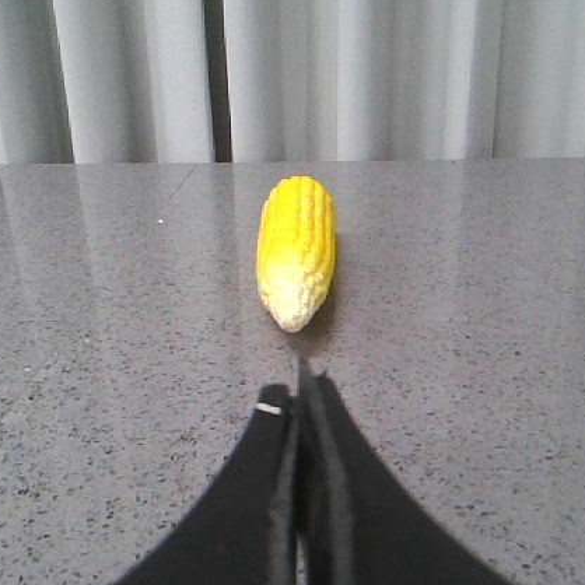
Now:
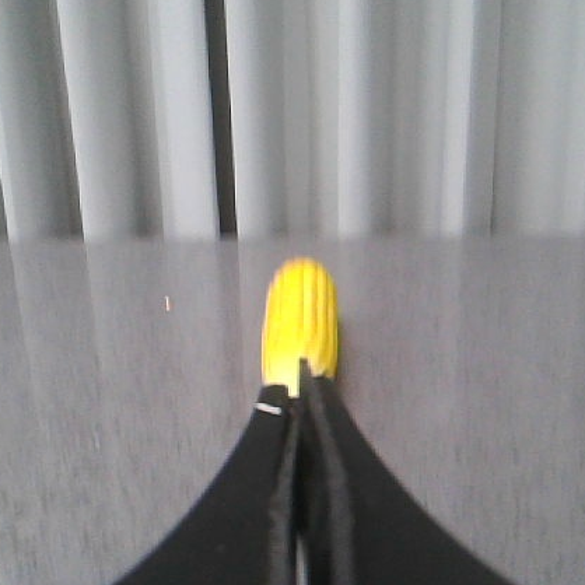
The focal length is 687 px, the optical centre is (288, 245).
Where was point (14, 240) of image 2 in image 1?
[4, 167]
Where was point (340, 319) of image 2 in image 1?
[338, 231]
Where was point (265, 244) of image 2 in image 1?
[261, 166]
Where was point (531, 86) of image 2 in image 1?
out of view
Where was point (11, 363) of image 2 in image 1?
[0, 274]
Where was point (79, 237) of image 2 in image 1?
[70, 165]
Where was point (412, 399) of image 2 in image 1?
[410, 304]
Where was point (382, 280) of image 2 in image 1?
[381, 199]
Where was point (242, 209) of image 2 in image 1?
[237, 132]
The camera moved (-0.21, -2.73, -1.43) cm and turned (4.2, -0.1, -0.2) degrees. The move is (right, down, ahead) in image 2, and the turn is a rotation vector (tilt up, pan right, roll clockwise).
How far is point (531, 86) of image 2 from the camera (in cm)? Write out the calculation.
Match in image 1: out of view, so can't triangulate
Depth ≈ 71.3 cm
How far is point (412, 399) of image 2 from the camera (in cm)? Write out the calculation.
Match in image 1: (410, 304)
Lens distortion: small
Without the rotation = (410, 304) rotated by (-4.2, 0.1, 0.2) degrees = (412, 356)
Shift in y = 356 - 399 = -43 px
Pixels from centre = 356 - 245 = 111 px
Depth = (focal length · move down - pixels from centre · move ahead) / shift = (687 · (-2.73) - 111 · (-1.43)) / (-43) = (-1875.51 - (-158.73)) / (-43) = -1716.78 / (-43) = 39.9 cm
